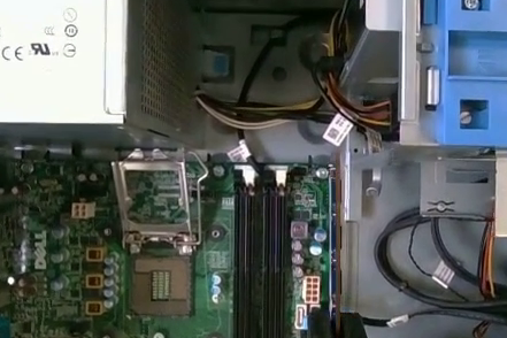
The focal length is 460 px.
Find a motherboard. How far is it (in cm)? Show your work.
Pixel: (113, 315)
Opposite edges: (6, 306), (328, 306)
Span in the image = 328 - 6 = 322 px
Actual span ≈ 22.4 cm
Distance from the camera = focal length × actual span / span in the image = 460 × 22.4 / 322 = 32.0 cm
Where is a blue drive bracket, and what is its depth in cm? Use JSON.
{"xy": [485, 5], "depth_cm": 16.8}
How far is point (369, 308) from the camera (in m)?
0.34
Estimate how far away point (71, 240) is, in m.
0.31
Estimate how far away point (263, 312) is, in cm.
31.3
